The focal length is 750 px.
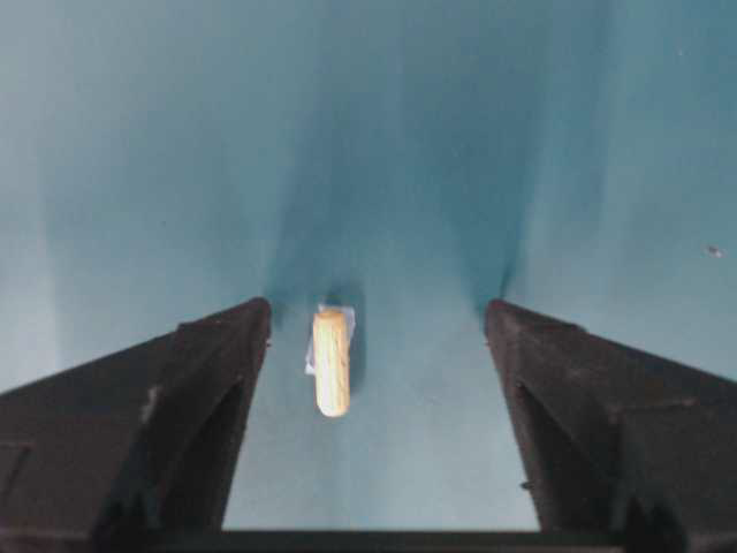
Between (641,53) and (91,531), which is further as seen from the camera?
(641,53)

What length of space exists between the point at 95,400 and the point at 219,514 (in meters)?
0.04

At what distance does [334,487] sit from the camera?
0.592ft

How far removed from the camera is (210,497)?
12.1cm

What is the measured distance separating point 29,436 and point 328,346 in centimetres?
8.3

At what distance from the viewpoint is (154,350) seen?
0.12m

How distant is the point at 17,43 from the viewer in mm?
146

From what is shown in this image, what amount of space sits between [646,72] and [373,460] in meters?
0.10

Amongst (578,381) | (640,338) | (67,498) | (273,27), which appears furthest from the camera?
(640,338)

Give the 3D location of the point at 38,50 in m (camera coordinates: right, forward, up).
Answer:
(-0.064, 0.146, 0.046)

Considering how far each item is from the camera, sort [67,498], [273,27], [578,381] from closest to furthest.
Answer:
[67,498] → [578,381] → [273,27]

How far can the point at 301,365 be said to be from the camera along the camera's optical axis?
0.556ft

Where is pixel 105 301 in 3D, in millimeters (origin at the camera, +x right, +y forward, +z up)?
(-57, 164, -3)

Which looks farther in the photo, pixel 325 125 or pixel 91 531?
pixel 325 125

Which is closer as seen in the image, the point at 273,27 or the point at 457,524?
the point at 273,27

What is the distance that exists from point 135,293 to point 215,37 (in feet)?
0.19

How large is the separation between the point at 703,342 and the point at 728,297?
1.1 cm

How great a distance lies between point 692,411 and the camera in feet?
0.29

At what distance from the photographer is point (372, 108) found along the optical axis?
0.15 metres

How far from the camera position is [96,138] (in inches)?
5.99

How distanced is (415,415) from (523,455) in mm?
46

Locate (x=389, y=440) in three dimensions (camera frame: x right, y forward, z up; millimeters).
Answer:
(6, 176, -36)

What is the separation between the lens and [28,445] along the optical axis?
8.2cm
